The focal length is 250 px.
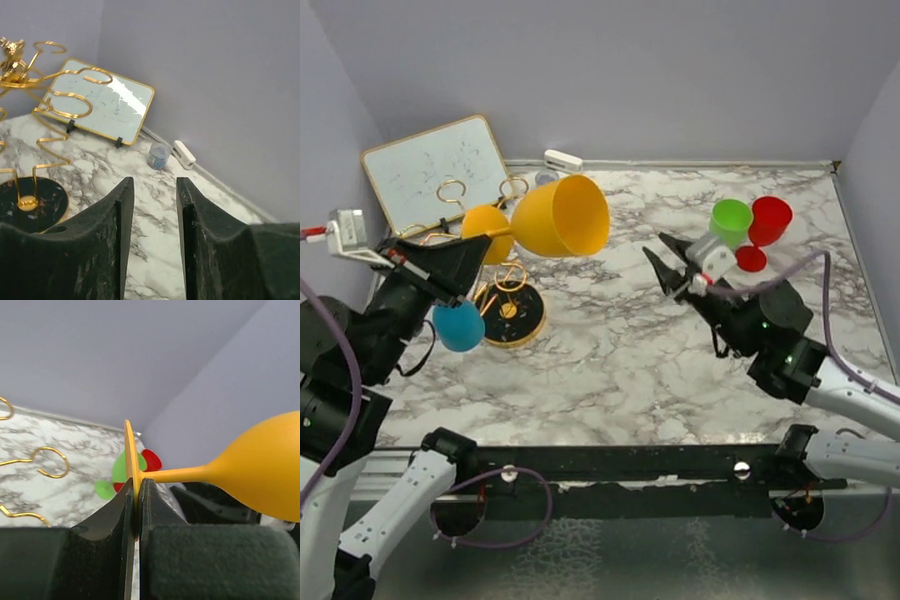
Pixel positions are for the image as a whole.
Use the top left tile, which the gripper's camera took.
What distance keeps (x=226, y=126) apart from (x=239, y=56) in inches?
7.36

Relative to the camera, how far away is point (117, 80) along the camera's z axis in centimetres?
78.7

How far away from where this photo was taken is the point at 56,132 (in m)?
0.701

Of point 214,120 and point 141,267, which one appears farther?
point 214,120

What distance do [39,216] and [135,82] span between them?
0.489 metres

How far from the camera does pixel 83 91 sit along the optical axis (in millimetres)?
762

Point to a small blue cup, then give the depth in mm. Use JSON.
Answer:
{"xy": [158, 155], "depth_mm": 684}

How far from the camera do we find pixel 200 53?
0.646 metres

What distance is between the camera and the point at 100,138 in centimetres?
74.9

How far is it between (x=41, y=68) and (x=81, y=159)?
1.021ft

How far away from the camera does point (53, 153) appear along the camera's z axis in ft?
2.041

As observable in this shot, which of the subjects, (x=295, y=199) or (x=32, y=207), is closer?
(x=32, y=207)

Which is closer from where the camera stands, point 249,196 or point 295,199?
point 295,199

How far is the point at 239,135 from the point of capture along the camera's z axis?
661 mm

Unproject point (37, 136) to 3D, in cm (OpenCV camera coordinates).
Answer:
(-30.5, -3.6, 68.6)

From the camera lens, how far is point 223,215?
3.38 inches

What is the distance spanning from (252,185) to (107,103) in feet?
1.613

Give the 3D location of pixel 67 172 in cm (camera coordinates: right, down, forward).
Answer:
(-20.1, 5.4, 61.3)
